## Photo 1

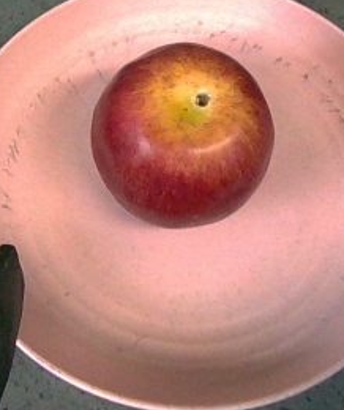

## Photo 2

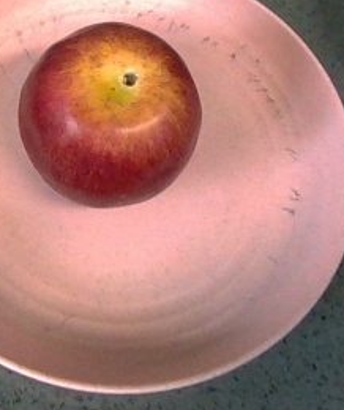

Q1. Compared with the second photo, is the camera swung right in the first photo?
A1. No

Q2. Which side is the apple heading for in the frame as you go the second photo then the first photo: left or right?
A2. Right

